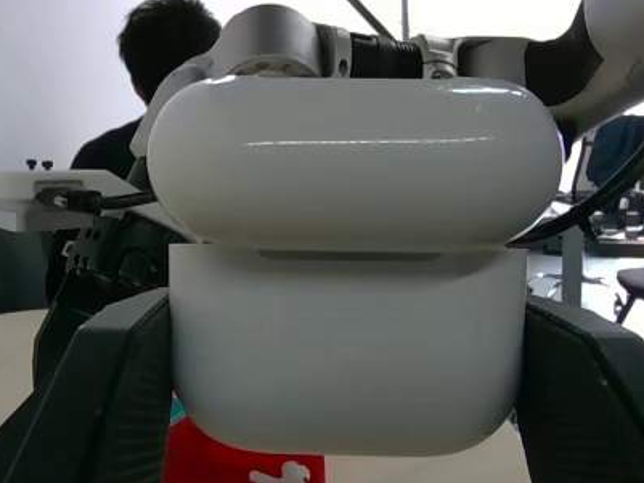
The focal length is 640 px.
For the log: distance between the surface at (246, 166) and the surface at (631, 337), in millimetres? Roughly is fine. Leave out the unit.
50
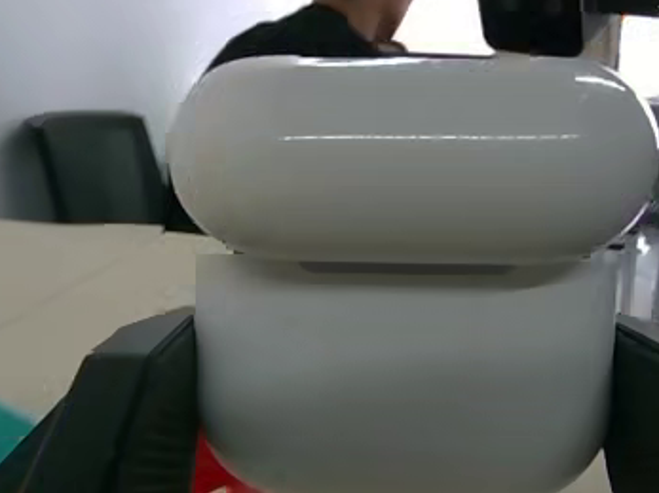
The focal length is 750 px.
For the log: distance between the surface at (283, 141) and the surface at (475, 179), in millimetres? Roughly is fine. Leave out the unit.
20
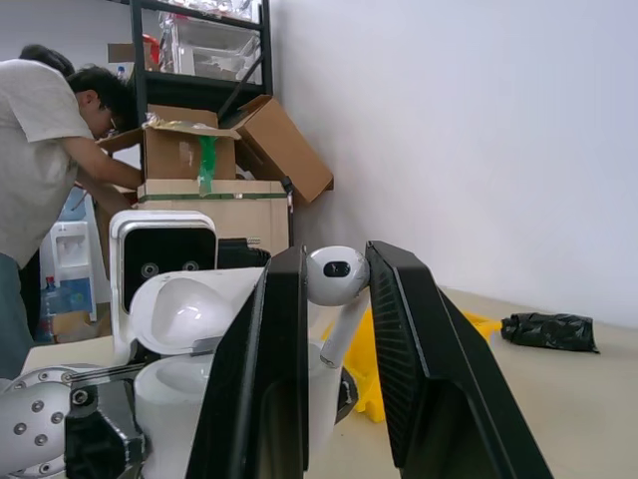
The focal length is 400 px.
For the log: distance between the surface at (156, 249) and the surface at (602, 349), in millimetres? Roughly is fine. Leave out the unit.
614
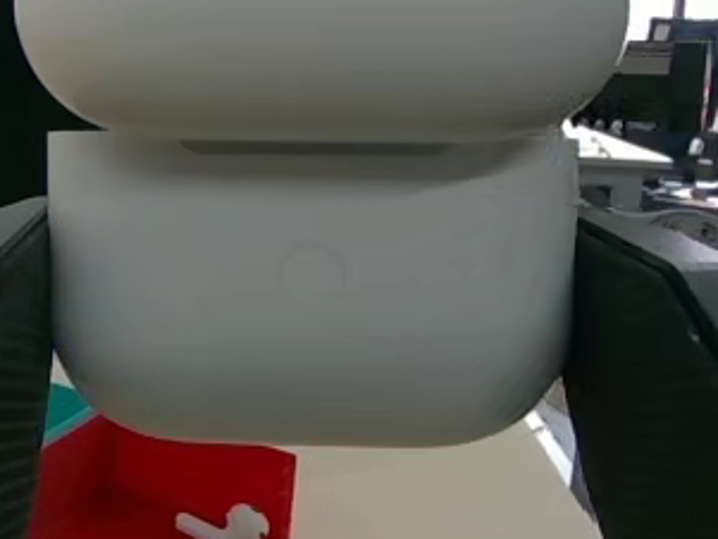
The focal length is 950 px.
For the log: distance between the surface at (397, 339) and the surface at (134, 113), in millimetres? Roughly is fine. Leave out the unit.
31
